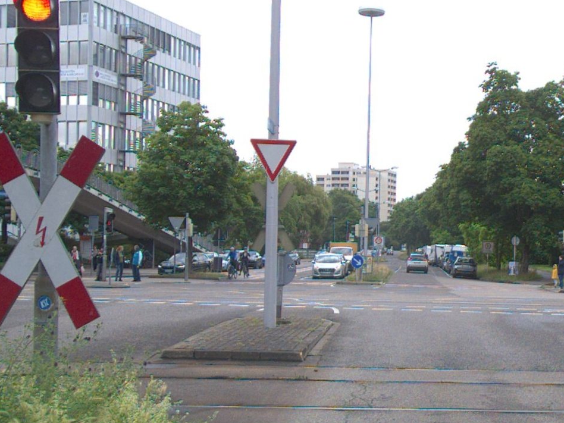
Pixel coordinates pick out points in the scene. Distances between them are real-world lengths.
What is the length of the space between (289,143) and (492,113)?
169ft

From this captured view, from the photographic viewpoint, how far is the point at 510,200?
6364cm

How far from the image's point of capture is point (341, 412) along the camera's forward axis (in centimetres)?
930

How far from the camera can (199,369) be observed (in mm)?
12747

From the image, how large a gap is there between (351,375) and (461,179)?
2189 inches

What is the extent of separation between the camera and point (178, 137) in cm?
5429

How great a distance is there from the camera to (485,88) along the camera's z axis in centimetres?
6725

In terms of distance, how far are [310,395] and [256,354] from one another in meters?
3.50

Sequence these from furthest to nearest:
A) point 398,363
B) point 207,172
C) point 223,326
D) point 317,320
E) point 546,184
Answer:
point 546,184, point 207,172, point 317,320, point 223,326, point 398,363

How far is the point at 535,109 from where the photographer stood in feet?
226

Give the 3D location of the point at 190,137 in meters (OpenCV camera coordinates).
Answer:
(-4.97, -3.88, 54.17)

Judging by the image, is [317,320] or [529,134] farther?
[529,134]

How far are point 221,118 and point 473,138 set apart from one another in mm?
21599

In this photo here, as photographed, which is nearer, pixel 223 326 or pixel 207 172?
pixel 223 326

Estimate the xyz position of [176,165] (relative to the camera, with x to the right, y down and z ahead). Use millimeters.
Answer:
(-5614, -2342, 52826)

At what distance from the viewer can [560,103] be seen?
220 feet

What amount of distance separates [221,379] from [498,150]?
5485 centimetres

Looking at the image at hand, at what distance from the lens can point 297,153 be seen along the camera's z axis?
17.2 m

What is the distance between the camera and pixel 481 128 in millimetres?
66118

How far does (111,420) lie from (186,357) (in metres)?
7.89

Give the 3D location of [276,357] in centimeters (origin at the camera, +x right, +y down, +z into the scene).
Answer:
(-8, 197, 1364)

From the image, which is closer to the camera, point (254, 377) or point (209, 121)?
point (254, 377)

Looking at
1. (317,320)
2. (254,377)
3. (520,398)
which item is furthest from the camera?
(317,320)
